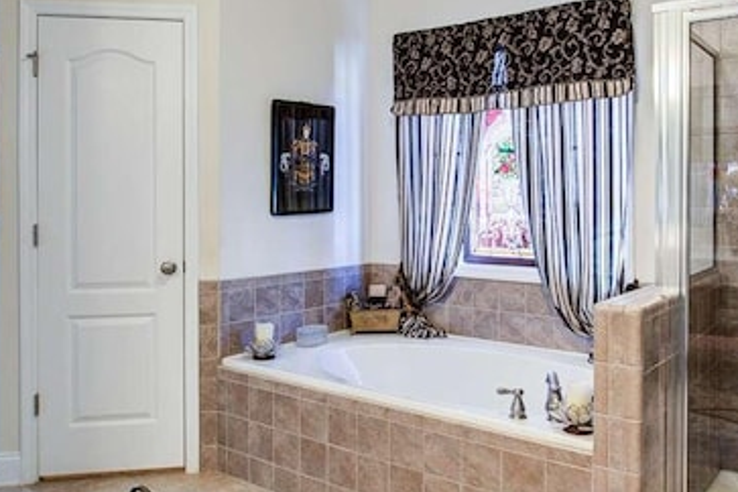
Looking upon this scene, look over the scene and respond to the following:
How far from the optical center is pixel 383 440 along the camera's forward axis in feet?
8.64

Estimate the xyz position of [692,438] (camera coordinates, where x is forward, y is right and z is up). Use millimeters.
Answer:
(2286, 1179, -700)

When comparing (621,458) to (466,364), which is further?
(466,364)

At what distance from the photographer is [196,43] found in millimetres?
3207

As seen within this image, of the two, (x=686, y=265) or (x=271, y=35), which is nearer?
(x=686, y=265)

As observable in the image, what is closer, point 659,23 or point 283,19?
point 659,23

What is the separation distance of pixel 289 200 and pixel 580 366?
1.71 m

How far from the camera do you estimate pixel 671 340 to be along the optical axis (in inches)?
86.5

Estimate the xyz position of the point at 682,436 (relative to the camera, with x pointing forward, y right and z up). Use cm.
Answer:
(222, 111, -67)

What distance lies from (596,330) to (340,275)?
201 centimetres

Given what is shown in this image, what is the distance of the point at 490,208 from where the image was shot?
11.7ft

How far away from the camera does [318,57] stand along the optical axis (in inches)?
144

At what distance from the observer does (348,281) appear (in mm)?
3903

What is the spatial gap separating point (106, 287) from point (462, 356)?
5.82 ft

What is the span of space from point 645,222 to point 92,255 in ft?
8.54

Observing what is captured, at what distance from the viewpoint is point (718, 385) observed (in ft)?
8.11

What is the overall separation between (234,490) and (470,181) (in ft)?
6.25

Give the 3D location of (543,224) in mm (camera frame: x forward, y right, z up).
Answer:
(3191, 882, 108)

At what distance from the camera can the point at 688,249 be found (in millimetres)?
2271

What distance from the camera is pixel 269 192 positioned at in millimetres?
3466

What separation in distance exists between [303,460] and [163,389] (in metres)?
0.84
